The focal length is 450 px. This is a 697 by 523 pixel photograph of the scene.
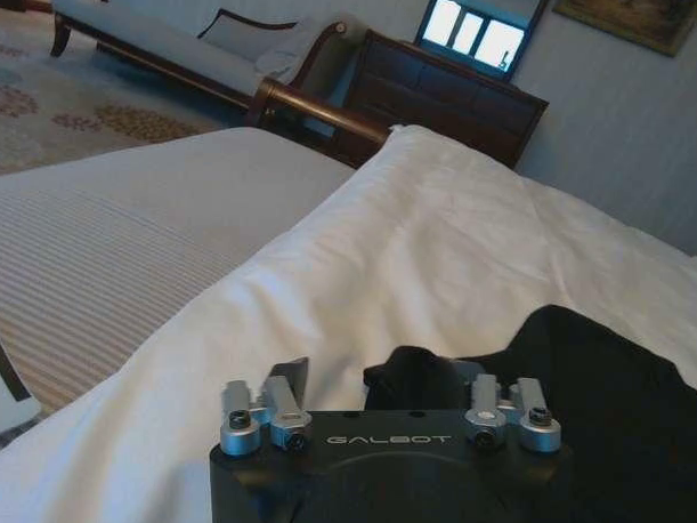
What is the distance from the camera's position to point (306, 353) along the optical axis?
0.872 ft

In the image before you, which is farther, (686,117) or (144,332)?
(686,117)

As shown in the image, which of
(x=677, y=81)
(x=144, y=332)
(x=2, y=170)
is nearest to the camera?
(x=144, y=332)

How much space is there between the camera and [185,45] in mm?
2717

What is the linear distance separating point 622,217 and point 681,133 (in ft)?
2.034

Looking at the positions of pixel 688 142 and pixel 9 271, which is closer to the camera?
pixel 9 271

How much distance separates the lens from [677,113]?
2.855m

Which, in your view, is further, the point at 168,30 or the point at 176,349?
the point at 168,30

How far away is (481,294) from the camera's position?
43.8 centimetres

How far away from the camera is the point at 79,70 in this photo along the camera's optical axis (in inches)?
112.43

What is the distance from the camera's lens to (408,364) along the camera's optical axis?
242 millimetres

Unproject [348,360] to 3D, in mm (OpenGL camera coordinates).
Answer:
(0, -61, -279)

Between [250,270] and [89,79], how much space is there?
9.922 feet

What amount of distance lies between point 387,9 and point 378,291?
3.167 meters

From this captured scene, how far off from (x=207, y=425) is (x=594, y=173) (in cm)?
344.5

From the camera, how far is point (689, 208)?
3022mm

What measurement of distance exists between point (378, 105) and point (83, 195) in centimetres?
236.1

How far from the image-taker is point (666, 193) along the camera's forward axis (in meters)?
3.021

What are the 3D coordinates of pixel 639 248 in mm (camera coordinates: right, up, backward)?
(629, 28, -965)

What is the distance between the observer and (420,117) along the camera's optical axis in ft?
9.077

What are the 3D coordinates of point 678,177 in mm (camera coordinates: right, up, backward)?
(2197, 559, -2975)

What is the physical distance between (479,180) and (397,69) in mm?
2003

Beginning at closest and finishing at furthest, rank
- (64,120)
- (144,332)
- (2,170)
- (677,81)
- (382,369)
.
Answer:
(382,369)
(144,332)
(2,170)
(64,120)
(677,81)
